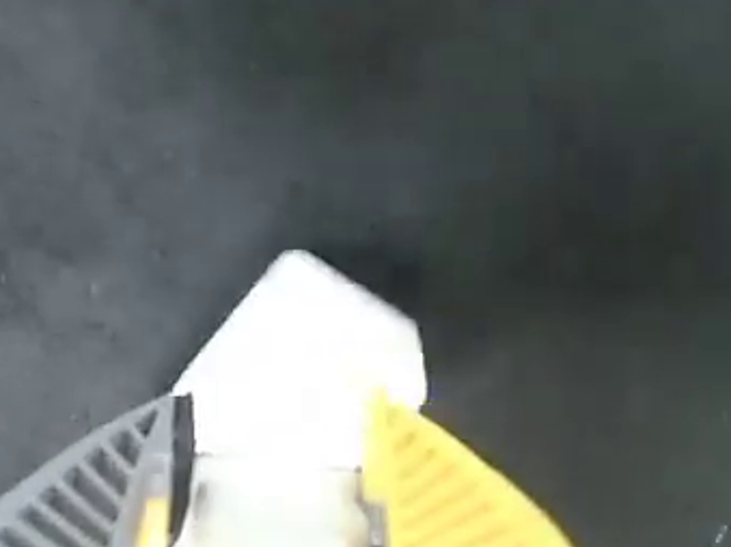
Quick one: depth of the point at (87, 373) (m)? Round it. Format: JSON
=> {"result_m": 0.18}
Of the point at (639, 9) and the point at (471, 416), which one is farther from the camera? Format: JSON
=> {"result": "point at (471, 416)"}
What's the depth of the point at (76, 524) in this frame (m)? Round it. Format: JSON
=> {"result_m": 0.10}
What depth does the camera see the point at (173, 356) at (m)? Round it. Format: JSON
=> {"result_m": 0.18}
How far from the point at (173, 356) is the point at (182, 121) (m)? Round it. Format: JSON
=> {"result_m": 0.04}
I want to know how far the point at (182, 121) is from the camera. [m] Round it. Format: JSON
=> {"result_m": 0.16}
